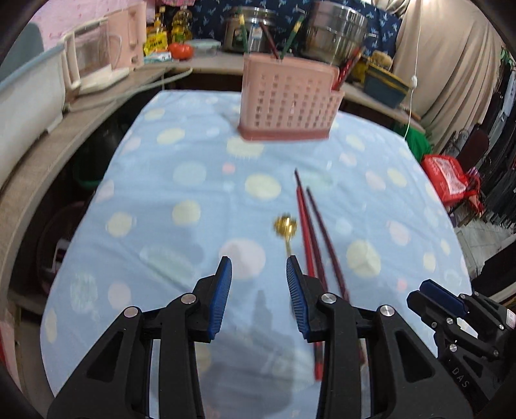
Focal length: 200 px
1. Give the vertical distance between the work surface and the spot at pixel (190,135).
0 centimetres
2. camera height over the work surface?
20 centimetres
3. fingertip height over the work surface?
7 centimetres
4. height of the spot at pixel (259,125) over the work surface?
3 centimetres
